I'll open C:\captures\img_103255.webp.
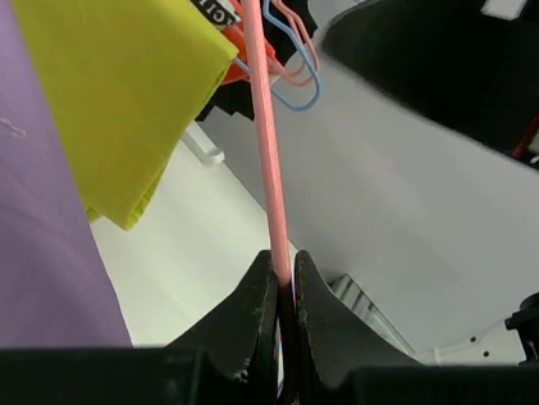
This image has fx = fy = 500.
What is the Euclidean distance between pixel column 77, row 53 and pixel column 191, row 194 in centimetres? 38.1 cm.
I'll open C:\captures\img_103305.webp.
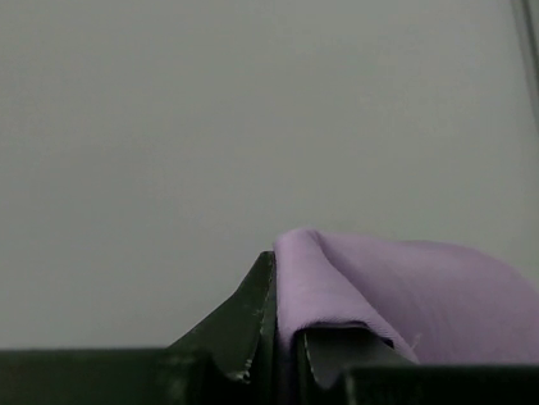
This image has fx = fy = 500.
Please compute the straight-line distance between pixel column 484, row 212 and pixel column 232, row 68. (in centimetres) 35.0 cm.
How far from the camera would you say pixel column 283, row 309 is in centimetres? 9.8 cm.
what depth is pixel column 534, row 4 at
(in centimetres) 59.2 cm.
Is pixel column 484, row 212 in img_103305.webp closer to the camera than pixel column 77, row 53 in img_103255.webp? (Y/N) N.
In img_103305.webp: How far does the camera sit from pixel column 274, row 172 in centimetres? 38.7 cm.
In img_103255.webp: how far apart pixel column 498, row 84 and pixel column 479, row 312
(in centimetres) 72.0 cm.
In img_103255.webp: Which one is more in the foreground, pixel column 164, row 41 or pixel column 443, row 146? Pixel column 164, row 41.
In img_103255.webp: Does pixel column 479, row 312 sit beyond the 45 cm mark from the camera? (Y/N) Y.
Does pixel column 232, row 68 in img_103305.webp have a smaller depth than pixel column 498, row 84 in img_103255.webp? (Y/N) N.
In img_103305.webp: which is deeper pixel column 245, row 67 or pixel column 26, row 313 Pixel column 245, row 67.
